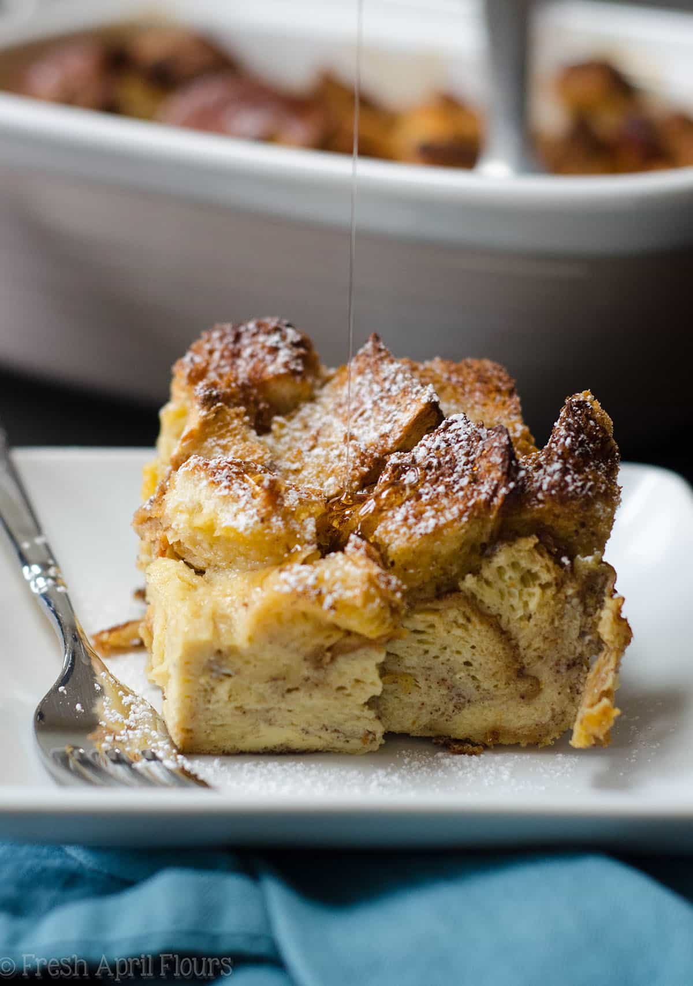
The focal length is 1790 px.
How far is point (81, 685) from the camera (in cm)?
33.3
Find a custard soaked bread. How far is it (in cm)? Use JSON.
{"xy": [376, 551], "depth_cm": 31.4}
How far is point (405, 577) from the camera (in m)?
0.313
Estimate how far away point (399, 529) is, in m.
0.314
